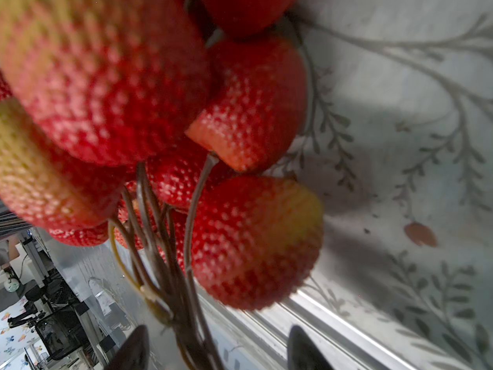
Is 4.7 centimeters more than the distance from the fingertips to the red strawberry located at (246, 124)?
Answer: No.
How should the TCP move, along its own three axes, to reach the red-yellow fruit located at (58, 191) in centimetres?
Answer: Left: 3.9 centimeters, up: 5.7 centimeters and back: 0.2 centimeters.
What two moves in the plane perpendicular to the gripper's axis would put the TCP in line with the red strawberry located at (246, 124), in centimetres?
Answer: Right: 0.8 centimeters and up: 7.1 centimeters.
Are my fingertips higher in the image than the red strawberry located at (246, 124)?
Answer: No.
